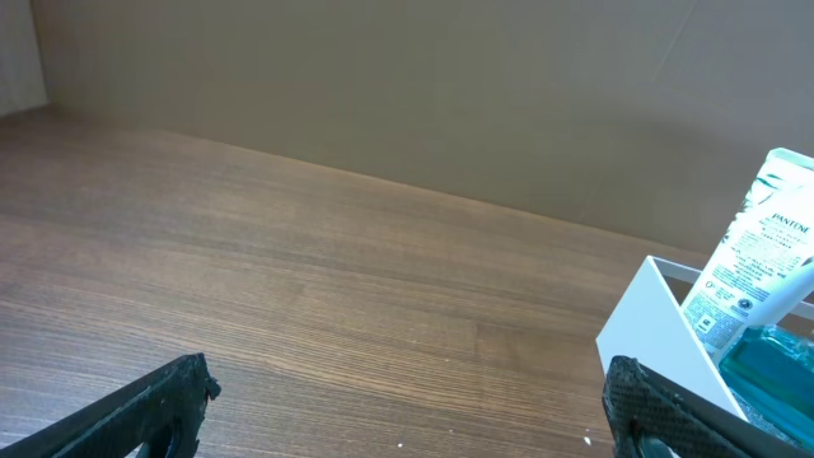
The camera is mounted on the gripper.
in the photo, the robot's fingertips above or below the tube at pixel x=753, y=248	below
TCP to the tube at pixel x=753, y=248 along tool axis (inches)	7.5
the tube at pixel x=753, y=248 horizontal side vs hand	right
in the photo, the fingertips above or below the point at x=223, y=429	above
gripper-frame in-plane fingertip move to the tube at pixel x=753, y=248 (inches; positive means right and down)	9.9, 2.8
